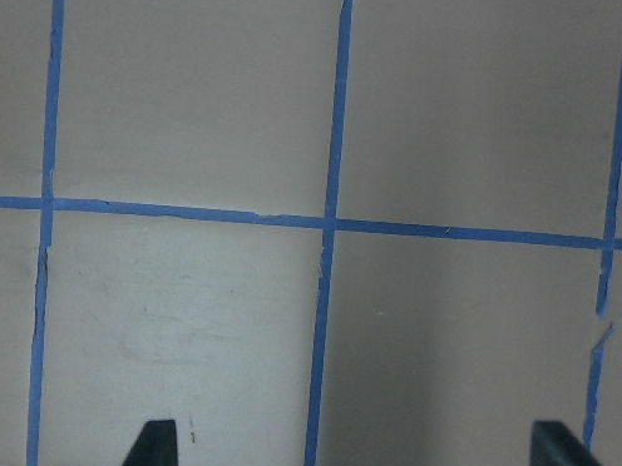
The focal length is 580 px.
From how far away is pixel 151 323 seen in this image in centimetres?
50.0

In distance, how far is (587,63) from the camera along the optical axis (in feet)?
1.62

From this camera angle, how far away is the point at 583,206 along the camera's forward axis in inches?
19.70

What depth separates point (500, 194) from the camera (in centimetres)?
49.9

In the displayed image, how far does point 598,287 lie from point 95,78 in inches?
18.37

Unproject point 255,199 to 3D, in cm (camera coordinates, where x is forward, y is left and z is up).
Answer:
(49.5, 4.8, 2.8)

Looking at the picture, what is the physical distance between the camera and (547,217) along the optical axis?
19.71 inches

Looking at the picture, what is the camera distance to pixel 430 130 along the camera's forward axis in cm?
49.4

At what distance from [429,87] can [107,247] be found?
0.31m

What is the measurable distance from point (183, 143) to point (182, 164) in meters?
0.02

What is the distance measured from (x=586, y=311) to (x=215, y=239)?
1.073ft

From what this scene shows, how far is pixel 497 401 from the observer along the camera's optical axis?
0.51 metres

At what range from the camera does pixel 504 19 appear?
0.49 metres

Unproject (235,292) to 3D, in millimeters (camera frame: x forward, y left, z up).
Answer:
(499, 65, -51)

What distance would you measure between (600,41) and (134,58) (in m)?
0.40

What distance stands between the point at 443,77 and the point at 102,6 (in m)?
0.29

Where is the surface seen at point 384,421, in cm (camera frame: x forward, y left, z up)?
(50.9, -6.4, -16.5)

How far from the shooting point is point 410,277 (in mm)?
502
